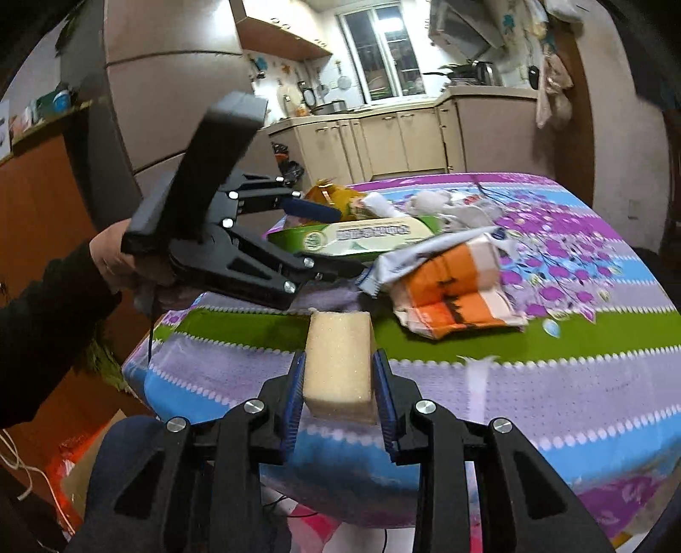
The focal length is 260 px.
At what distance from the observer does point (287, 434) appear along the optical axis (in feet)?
0.251

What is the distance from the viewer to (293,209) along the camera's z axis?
0.227m

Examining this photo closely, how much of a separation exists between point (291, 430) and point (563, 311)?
22.1cm

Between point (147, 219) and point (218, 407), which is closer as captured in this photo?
point (147, 219)

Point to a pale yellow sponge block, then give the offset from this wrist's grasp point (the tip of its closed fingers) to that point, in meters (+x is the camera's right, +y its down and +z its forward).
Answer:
(338, 362), offset (-0.002, -0.002, -0.006)

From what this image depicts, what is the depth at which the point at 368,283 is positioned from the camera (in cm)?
19.7

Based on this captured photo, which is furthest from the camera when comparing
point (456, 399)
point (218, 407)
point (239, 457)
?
point (218, 407)

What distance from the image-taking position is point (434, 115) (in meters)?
2.082

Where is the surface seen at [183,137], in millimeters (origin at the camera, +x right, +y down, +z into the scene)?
(-425, -414, 520)

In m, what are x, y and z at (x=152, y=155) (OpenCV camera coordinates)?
(-0.460, -0.331, 0.450)

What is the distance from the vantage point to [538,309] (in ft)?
0.566

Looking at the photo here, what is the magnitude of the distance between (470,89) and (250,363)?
4.331 ft

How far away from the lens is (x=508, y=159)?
965 millimetres

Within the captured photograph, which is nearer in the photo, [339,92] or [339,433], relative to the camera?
[339,433]

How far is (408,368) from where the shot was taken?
0.557 feet

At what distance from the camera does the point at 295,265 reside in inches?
6.33

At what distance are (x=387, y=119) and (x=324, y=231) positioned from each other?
107.25 inches

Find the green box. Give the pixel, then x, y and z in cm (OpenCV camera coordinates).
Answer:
(362,236), at (1.9, -4.9, 23.2)

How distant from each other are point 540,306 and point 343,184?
1.845 metres

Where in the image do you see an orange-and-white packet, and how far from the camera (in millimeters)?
(450,289), 182 millimeters
